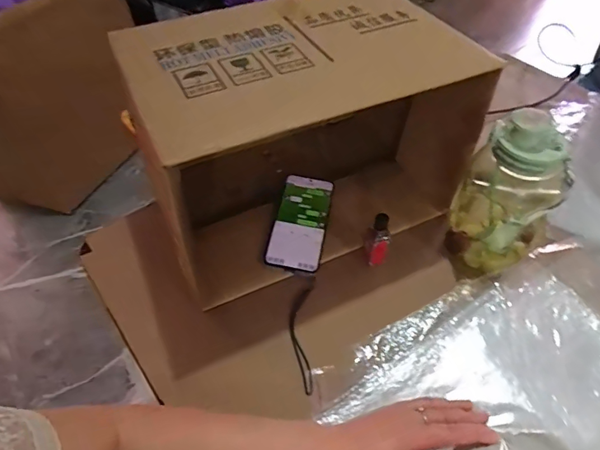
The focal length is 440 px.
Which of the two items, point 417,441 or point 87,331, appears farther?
point 87,331

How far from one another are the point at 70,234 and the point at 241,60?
4.445 feet

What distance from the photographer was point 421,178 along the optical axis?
0.621 m

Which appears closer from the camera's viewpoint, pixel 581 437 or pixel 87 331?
pixel 581 437

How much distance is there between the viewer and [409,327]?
530 mm

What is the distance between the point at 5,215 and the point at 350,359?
1.647 metres

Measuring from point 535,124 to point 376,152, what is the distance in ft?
0.938

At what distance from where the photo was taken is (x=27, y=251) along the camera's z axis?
5.360 ft

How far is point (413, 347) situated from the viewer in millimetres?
516

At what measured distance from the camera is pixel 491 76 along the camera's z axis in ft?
1.645

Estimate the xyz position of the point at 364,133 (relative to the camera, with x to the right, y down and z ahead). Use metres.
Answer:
(0.103, -0.147, 0.708)

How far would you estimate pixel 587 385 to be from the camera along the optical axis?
0.475m

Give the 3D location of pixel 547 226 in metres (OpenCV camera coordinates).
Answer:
(0.359, 0.003, 0.638)

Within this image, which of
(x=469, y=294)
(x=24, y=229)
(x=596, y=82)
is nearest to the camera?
(x=469, y=294)

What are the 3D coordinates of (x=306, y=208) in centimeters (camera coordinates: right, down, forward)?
(0.9, -2.4, 63.8)

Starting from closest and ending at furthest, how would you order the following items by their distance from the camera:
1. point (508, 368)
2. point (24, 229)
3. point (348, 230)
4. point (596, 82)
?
point (508, 368), point (348, 230), point (596, 82), point (24, 229)

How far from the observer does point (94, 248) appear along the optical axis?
0.644m

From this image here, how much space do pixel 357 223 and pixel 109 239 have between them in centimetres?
36.7

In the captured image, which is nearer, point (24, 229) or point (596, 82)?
point (596, 82)

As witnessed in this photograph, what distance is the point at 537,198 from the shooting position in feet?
1.692

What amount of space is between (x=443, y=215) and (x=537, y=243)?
133 millimetres

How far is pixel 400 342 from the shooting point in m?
0.520

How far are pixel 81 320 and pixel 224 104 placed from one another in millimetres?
1148
